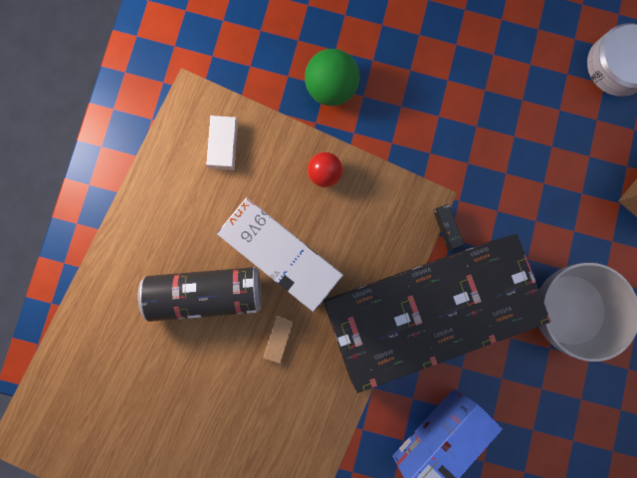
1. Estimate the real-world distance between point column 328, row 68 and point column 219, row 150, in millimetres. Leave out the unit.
163
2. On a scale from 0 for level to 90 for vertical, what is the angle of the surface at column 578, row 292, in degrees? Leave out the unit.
0
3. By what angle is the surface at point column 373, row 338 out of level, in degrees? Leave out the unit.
0
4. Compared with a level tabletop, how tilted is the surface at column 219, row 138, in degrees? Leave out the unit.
0
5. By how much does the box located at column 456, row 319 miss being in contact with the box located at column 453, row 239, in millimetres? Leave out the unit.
6
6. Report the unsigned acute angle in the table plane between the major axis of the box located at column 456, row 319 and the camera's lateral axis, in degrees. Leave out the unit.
19
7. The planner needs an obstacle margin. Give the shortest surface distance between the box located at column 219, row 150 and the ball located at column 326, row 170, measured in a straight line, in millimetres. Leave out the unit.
92
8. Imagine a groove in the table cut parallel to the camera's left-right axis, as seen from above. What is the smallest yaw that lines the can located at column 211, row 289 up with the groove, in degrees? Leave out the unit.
5
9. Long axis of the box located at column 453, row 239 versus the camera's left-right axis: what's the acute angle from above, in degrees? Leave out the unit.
71
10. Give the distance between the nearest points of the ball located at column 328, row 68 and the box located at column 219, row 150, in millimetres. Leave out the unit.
93
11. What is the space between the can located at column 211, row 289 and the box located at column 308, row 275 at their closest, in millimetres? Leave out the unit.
6
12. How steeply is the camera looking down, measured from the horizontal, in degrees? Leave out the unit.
84
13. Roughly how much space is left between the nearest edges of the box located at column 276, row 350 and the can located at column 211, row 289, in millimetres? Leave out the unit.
22
